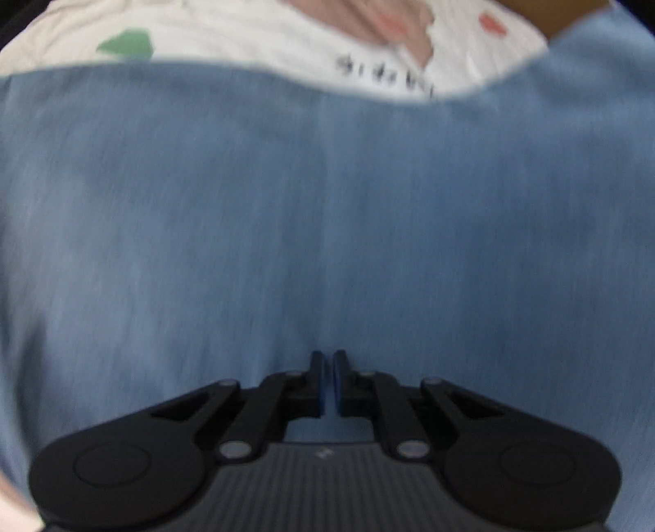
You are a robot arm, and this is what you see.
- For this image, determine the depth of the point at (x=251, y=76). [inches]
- 5.4 in
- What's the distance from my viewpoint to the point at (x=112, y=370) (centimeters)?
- 12.0 cm
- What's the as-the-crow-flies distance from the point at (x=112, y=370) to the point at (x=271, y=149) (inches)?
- 5.5 in
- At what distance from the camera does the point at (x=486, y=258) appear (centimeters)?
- 17.3 cm
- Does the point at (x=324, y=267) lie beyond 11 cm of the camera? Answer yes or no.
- yes
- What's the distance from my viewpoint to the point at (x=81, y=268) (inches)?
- 4.6 in
